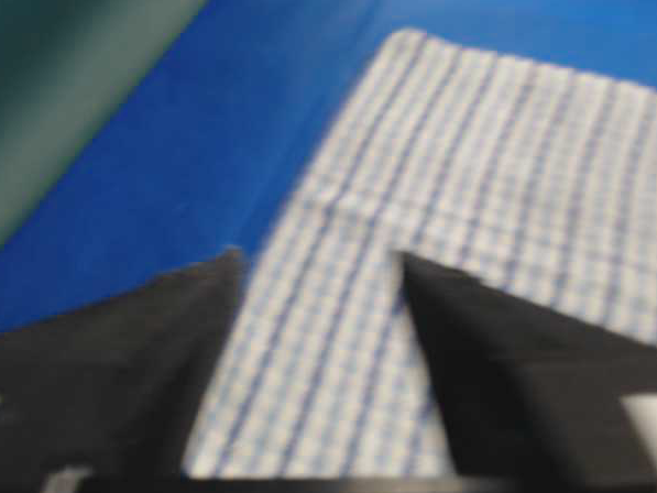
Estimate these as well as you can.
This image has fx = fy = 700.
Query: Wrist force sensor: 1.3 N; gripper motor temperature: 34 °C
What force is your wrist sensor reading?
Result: 1.3 N
Query: Determine whether the spot at pixel (605, 350) or the spot at pixel (225, 397) is closer to the camera.
Result: The spot at pixel (605, 350)
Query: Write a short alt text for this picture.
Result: A robot gripper hovers over a checked cloth on a blue surface.
Query: camera to the towel at (497, 167) distance pls
(Unit: mm)
Result: 404 mm
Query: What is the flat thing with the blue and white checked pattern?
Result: A checked cloth, like a towel
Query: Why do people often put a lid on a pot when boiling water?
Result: The lid traps heat, so the water boils sooner.
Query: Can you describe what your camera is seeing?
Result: A pale cloth with a blue checked pattern lies on a bright blue surface, with two blurry dark gripper fingers in the foreground and a grey-green shape in the top left corner.
